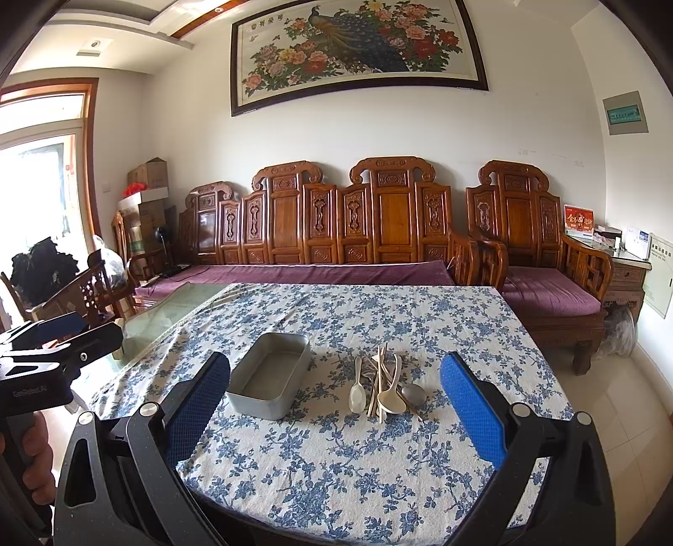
1. How far is point 221,191 located from the blue-flowered white tablecloth @ 337,462?
1.94 meters
2. How far is point 521,455 located from point 196,412?
0.11 meters
3. How far is point 335,274 located from point 305,221?
0.45 meters
4. How far is point 345,126 located from point 189,108?
1.44 meters
